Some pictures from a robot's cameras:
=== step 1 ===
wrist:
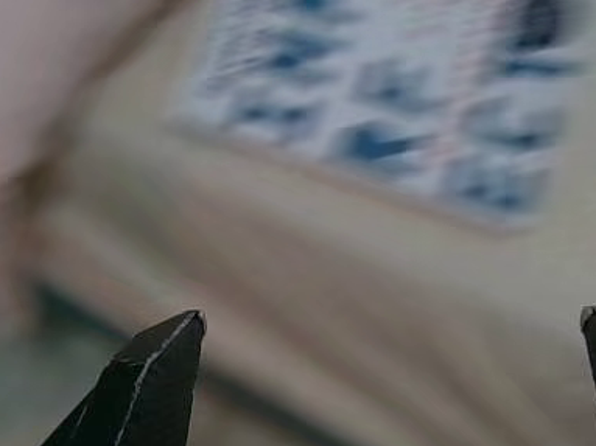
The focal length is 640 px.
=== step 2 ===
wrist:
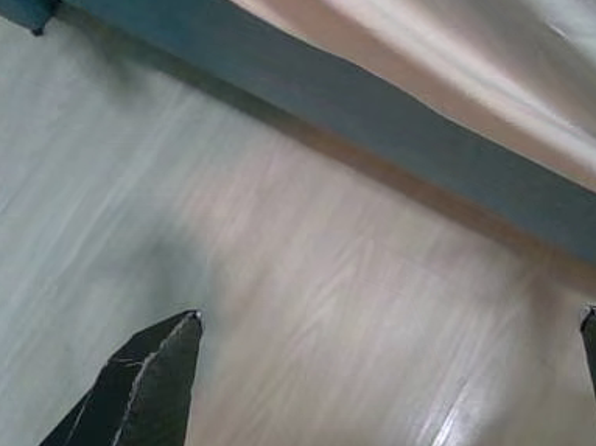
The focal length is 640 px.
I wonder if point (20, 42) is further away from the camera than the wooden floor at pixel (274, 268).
yes
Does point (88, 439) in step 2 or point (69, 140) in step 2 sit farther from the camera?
point (69, 140) in step 2
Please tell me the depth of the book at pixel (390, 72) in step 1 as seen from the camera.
35.7 centimetres
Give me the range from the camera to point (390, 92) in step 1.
35.4 centimetres
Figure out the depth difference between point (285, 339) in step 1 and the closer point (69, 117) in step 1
7.7 centimetres
